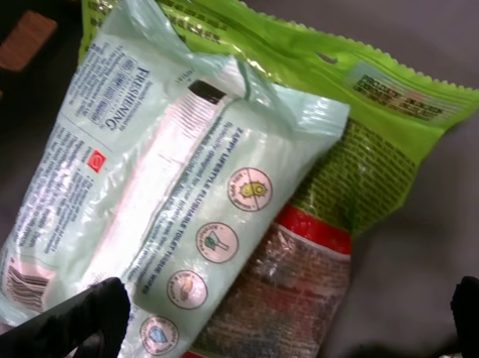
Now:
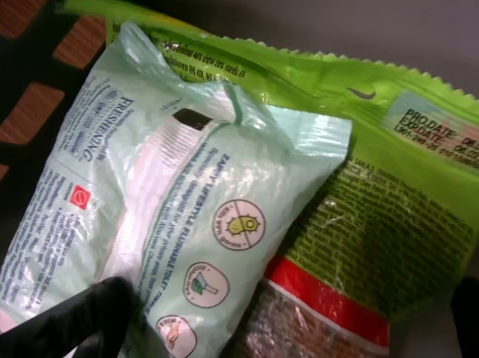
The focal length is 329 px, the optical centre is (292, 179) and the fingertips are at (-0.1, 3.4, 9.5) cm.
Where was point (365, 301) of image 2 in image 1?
[334, 222]
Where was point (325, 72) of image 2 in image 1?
[296, 38]
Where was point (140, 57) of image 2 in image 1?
[147, 22]
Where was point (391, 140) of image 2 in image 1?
[353, 97]
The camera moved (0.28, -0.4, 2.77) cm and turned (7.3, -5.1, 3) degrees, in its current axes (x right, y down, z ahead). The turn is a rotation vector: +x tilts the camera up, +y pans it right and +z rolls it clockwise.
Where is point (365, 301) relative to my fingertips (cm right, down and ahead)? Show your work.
Same point in image 1: (334, 222)
Lens distortion: small
With the camera's turn undone = (334, 222) rotated by (-7.3, 5.1, -3) degrees = (369, 263)
Shift in y = 263 - 301 = -38 px
Pixels from centre = 263 - 179 = 84 px
Depth = (focal length × move down - pixels from centre × move ahead) / shift = (329 × (-0.4) - 84 × 2.77) / (-38) = (-131.6 - 232.68) / (-38) = -364.28 / (-38) = 9.6 cm
Right of the camera = (x - centre x) × depth / focal length = (365 - 292) × 9.6 / 329 = 2.1 cm
Down from the camera = (y - centre y) × depth / focal length = (301 - 179) × 9.6 / 329 = 3.6 cm
From the fingertips = (right, down, depth) - fingertips = (2.1, 3.6, 9.6) - (-0.1, 3.4, 9.5) = (2.2, 0.2, 0.1) cm
If I closed now, would that point be between the fingertips? maybe
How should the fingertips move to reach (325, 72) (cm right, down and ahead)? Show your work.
Same point in image 1: (296, 38)
Lens distortion: small
With the camera's turn undone = (296, 38) rotated by (-7.3, 5.1, -3) degrees = (319, 84)
Shift in y = 84 - 72 = 12 px
Pixels from centre = 84 - 179 = -95 px
Depth = (focal length × move down - pixels from centre × move ahead) / shift = (329 × (-0.4) - (-95) × 2.77) / 12 = (-131.6 - (-263.15)) / 12 = 131.55 / 12 = 11.0 cm
Right of the camera = (x - centre x) × depth / focal length = (325 - 292) × 11.0 / 329 = 1.1 cm
Down from the camera = (y - centre y) × depth / focal length = (72 - 179) × 11.0 / 329 = -3.6 cm
From the fingertips = (right, down, depth) - fingertips = (1.1, -3.6, 11.0) - (-0.1, 3.4, 9.5) = (1.2, -7.0, 1.5) cm
If I closed now, would that point be between the fingertips? no
